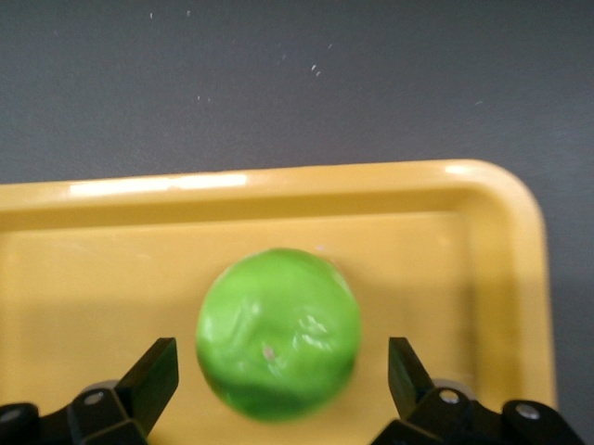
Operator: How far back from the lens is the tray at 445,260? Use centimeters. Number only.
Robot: 20.3
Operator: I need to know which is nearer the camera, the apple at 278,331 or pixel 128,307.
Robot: apple at 278,331
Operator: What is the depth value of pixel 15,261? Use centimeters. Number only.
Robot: 21.5
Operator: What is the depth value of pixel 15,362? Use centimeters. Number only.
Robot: 21.2
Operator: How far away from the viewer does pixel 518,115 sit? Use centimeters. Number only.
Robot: 20.6
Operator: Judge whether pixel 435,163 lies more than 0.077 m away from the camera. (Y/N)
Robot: Y
